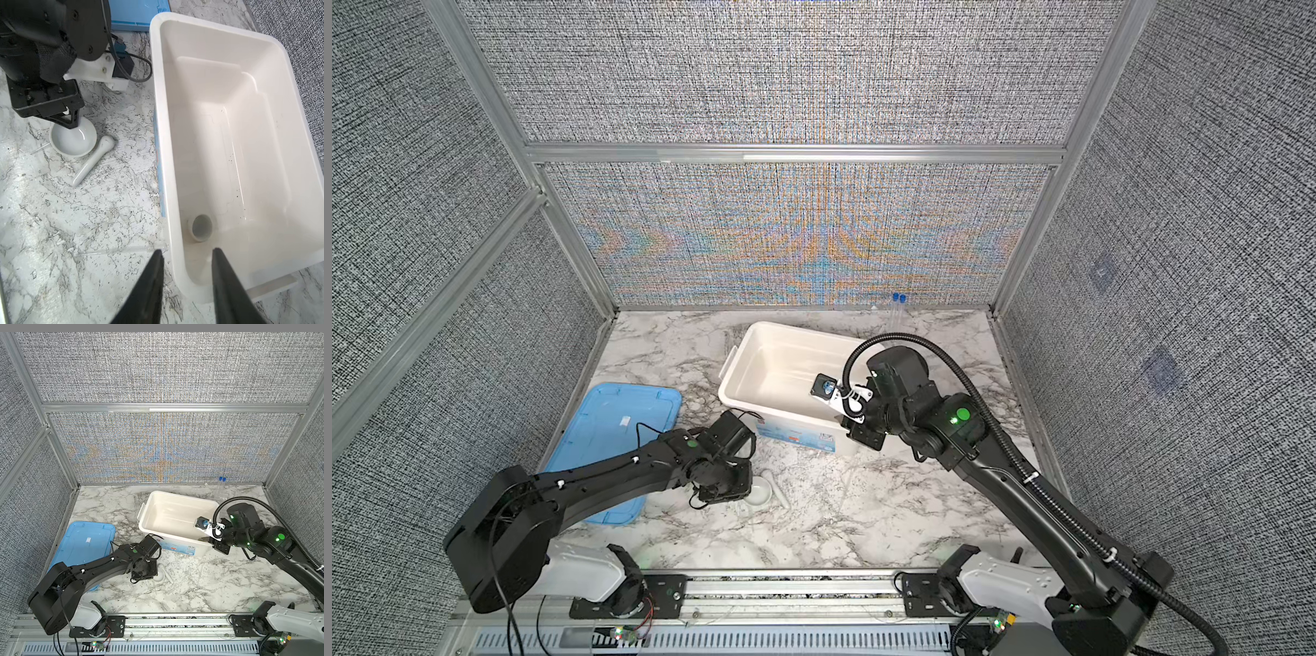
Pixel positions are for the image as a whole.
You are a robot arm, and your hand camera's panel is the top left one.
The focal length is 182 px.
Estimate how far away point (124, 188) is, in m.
0.333
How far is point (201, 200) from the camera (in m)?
0.377
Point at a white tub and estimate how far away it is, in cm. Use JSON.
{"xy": [232, 140], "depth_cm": 44.2}
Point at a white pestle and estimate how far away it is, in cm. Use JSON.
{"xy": [93, 161], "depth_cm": 32.1}
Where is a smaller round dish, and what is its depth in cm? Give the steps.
Pixel: (201, 227)
Edge pixels: (196, 215), (205, 240)
Size in the image = √((205 - 196)² + (240 - 215)²) = 27 px
Physical size ≈ 4.5 cm
Distance from the camera = focal length × physical size / size in the image = 182 × 4.5 / 27 = 30.3 cm
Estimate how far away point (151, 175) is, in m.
0.355
